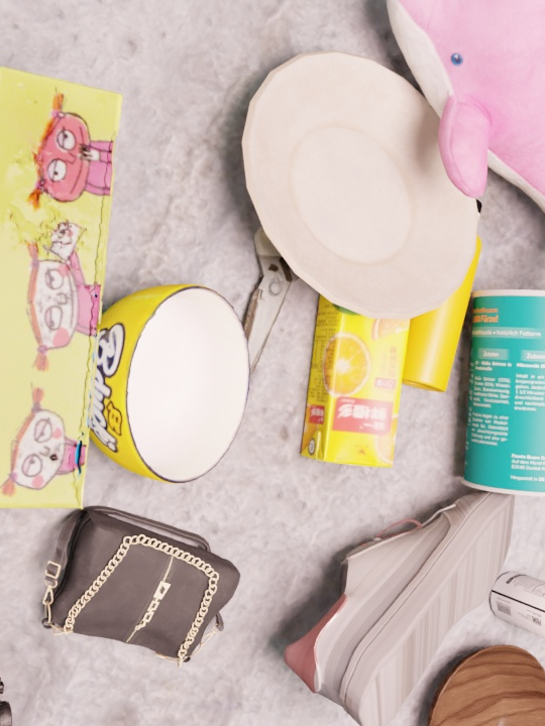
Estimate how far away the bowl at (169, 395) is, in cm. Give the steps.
Edges: (172, 284), (172, 482)
Actual span ~ 11.9 cm
Span in the image = 482 - 284 = 198 px
Focal length ~ 930 px
Depth = focal length * actual span / span in the image = 930 * 11.9 / 198 = 55.9 cm
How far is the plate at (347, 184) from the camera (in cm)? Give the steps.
Edges: (361, 57), (361, 314)
Actual span ~ 17.4 cm
Span in the image = 314 - 57 = 257 px
Depth = focal length * actual span / span in the image = 930 * 17.4 / 257 = 63.0 cm
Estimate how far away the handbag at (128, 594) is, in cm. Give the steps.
Edges: (46, 568), (222, 621)
Actual span ~ 11.6 cm
Span in the image = sqrt((222 - 46)**2 + (621 - 568)**2) = 184 px
Depth = focal length * actual span / span in the image = 930 * 11.6 / 184 = 58.6 cm
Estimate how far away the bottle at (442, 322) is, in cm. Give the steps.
Edges: (479, 237), (438, 391)
Actual span ~ 11.9 cm
Span in the image = sqrt((479 - 438)**2 + (391 - 237)**2) = 159 px
Depth = focal length * actual span / span in the image = 930 * 11.9 / 159 = 69.6 cm
